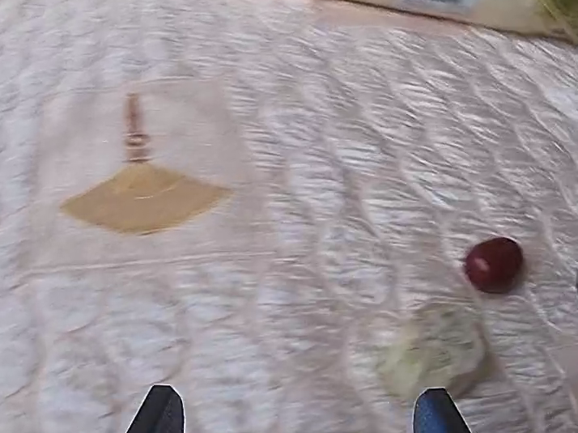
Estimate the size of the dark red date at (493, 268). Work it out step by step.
Physical size: about 2.3 cm
Edge pixels: (493, 237), (493, 295)
Size in pixels = 295 - 237 = 58 px
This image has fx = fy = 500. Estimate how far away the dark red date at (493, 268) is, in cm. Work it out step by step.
Depth = focal length * physical size / size in pixels = 500 * 2.3 / 58 = 19.8 cm
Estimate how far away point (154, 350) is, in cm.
17.0
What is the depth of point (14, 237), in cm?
19.3
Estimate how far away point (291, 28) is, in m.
0.303
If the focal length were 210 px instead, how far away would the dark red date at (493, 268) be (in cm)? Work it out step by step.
Depth = focal length * physical size / size in pixels = 210 * 2.3 / 58 = 8.3 cm
